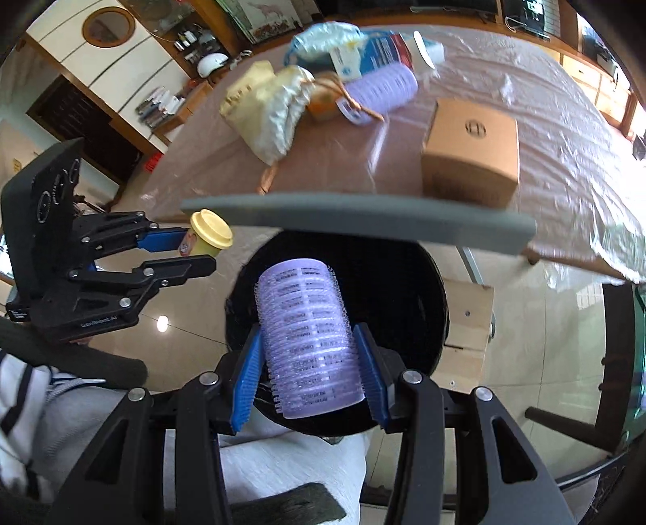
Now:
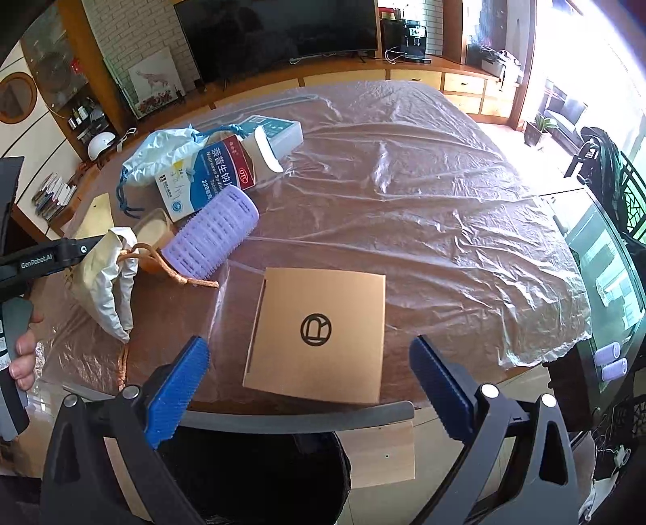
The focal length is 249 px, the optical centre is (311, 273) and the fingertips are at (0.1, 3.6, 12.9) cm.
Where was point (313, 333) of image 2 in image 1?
[474, 131]
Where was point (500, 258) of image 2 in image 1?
[594, 176]
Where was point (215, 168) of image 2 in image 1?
[383, 51]
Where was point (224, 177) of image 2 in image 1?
[389, 58]
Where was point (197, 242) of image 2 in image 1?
[376, 87]
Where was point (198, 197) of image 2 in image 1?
[366, 67]
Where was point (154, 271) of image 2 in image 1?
[317, 113]
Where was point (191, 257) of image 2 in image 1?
[368, 97]
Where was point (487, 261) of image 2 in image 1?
[583, 172]
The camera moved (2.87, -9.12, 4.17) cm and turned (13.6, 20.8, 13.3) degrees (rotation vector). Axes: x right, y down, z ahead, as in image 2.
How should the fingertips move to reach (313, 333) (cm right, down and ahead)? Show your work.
Match in image 1: (474, 131)
Lens distortion: too large to triangulate
Estimated depth ≈ 10.0 cm
Right of the camera = (x - centre x) · depth / focal length = (313 - 311) · 10.0 / 249 = 0.1 cm
Down from the camera = (y - centre y) · depth / focal length = (333 - 273) · 10.0 / 249 = 2.4 cm
From the fingertips = (right, down, depth) - fingertips = (0.1, 2.4, 10.0) - (0.1, 3.6, 12.9) = (0.0, -1.2, -2.9) cm
If I closed now, would that point be between the fingertips? no
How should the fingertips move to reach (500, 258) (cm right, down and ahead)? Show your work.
Match in image 1: (594, 176)
Lens distortion: too large to triangulate
Estimated depth ≈ 15.4 cm
Right of the camera ≈ 14.9 cm
Down from the camera ≈ -1.2 cm
From the fingertips = (right, down, depth) - fingertips = (14.9, -1.2, 15.4) - (0.1, 3.6, 12.9) = (14.8, -4.8, 2.5) cm
If I closed now, would that point be between the fingertips? no
